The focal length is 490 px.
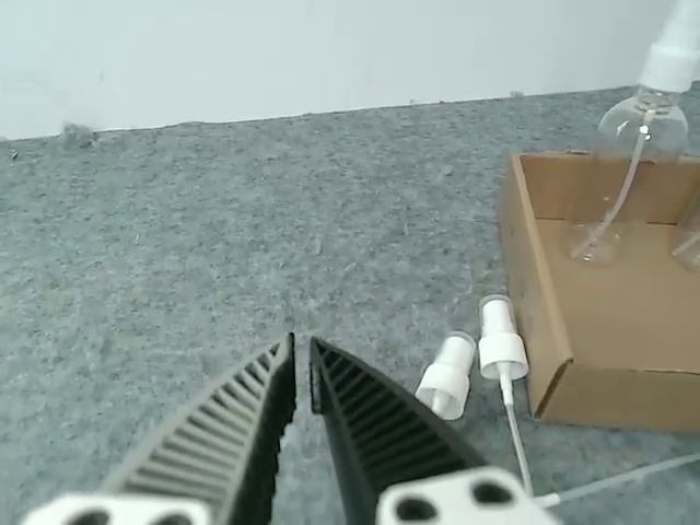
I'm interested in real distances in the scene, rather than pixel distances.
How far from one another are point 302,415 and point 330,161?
231 millimetres

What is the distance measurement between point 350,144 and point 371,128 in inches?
1.33

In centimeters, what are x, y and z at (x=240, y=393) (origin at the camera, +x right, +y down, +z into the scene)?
(-2.3, 2.7, 10.4)

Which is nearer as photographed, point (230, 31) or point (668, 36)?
point (668, 36)

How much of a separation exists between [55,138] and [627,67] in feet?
1.777

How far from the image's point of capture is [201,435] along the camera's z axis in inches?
3.57

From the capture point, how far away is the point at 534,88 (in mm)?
479

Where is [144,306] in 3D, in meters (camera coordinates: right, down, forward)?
(-0.125, 0.025, 0.304)

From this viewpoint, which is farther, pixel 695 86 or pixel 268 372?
pixel 695 86

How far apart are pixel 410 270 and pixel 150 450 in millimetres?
242

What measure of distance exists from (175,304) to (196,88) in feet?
0.770

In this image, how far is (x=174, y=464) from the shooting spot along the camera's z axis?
8.3 centimetres

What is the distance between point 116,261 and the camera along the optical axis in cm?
33.4

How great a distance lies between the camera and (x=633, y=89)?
48.3cm

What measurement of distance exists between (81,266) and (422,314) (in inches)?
9.02

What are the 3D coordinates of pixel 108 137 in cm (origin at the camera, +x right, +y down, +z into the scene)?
(-22.0, -11.9, 45.4)

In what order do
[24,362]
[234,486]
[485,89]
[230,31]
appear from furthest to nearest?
[485,89]
[230,31]
[24,362]
[234,486]

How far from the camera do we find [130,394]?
0.260 m

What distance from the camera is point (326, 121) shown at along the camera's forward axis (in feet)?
1.507

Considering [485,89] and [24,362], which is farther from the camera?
[485,89]

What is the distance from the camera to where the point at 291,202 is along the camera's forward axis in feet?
1.224

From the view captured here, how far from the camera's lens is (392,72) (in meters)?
0.454

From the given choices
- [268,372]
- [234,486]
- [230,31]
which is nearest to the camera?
[234,486]
